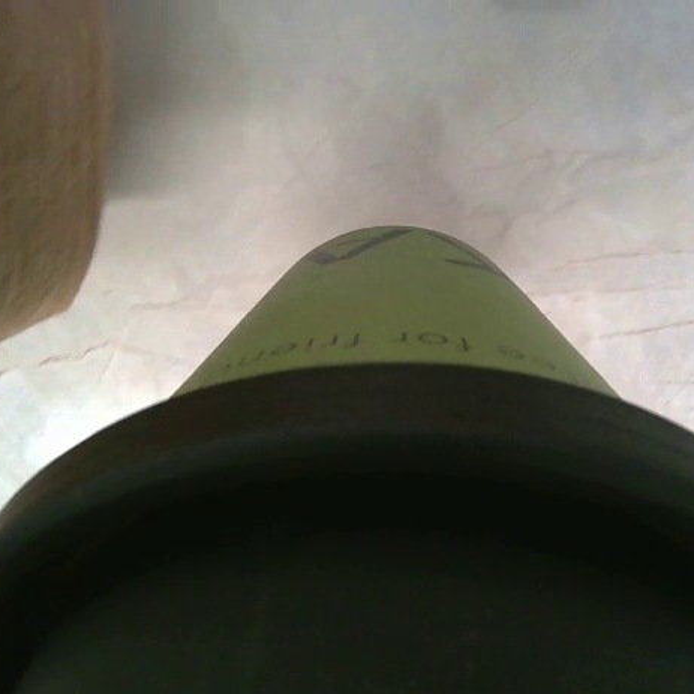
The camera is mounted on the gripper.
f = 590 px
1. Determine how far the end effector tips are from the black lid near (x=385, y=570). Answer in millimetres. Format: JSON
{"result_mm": 50}
